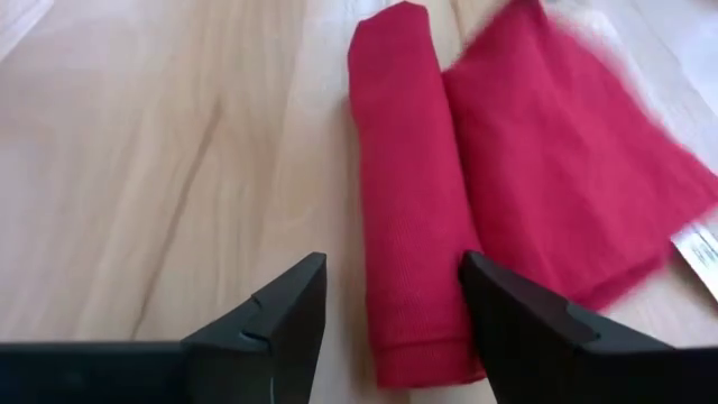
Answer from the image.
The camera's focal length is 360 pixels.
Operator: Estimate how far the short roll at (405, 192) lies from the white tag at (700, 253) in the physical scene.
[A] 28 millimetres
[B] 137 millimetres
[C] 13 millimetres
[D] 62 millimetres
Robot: [B]
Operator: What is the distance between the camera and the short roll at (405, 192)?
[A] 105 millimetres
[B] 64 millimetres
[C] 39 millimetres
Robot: [A]
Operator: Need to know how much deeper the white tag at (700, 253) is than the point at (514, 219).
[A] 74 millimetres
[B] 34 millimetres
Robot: [B]
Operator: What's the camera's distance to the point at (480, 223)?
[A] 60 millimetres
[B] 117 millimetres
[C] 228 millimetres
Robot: [B]
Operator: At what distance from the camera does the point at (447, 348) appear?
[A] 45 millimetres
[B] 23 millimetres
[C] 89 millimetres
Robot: [C]
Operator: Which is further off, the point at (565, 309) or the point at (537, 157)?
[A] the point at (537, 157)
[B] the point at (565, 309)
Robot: [A]
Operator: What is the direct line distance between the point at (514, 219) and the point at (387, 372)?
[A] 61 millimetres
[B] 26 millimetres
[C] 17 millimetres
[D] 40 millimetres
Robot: [A]
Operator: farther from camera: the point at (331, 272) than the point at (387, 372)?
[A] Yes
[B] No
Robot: [A]
